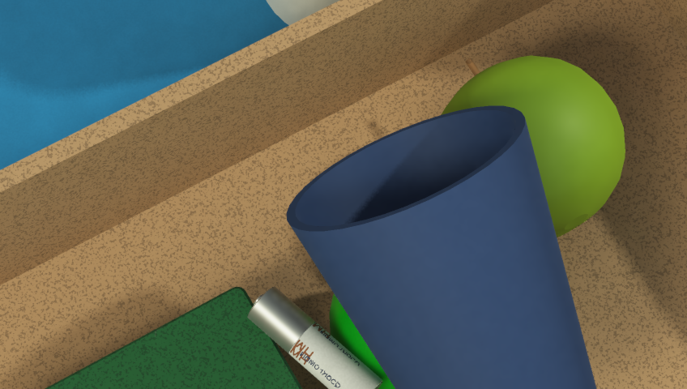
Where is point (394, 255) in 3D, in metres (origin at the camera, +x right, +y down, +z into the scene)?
(0.015, 0.018, 0.463)

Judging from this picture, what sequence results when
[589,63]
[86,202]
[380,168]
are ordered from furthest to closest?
1. [589,63]
2. [86,202]
3. [380,168]

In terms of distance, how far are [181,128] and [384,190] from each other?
3.36 inches

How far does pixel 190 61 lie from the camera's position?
64.2cm

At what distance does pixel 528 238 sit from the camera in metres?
0.475

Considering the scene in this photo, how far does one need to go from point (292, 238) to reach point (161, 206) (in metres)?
0.052

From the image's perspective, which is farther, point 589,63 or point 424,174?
point 589,63

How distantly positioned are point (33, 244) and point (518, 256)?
20.2 centimetres

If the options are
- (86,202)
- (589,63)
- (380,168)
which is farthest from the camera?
(589,63)

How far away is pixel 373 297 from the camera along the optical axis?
0.475 metres

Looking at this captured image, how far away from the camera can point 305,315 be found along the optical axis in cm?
54.7

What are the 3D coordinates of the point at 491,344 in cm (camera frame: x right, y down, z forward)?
(4.4, 4.5, 47.6)

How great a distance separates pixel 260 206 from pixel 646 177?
0.490ft

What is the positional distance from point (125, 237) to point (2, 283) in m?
0.049

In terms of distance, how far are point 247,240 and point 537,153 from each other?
12.3cm

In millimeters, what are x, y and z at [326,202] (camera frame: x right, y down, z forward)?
(-6, 2, 517)

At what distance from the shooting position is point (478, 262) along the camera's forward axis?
0.465 metres

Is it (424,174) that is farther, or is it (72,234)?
(72,234)

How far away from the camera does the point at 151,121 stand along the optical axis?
55.4cm

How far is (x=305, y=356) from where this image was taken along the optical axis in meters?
0.542

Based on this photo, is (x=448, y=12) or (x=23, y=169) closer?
(x=23, y=169)

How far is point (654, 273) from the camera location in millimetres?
603

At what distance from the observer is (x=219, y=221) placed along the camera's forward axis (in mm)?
613
